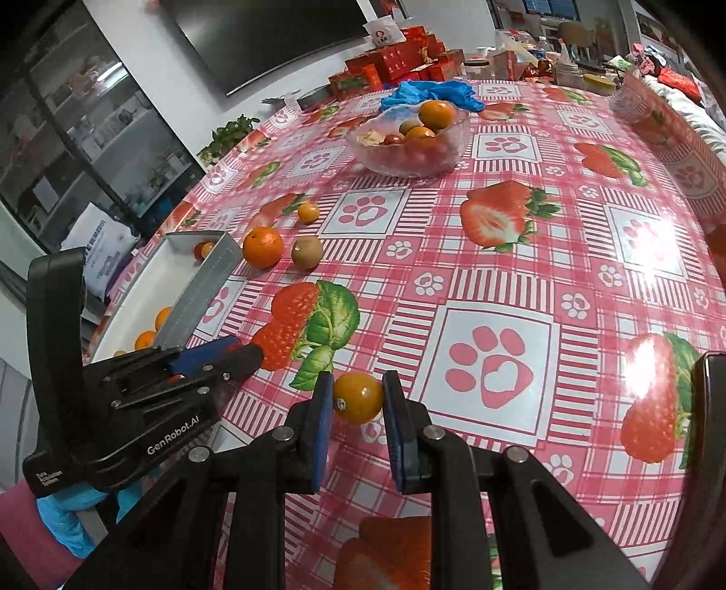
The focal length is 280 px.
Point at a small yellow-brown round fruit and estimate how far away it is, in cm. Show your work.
Location: (356, 392)
Opposite edges: (358, 371), (358, 424)
Size in pixels = 424 - 371 = 53 px
Physical size ~ 2.2 cm
Distance = focal length * physical size / size in pixels = 280 * 2.2 / 53 = 11.6 cm
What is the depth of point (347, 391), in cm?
10.7
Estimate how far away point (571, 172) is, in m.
0.180
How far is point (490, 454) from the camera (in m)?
0.067
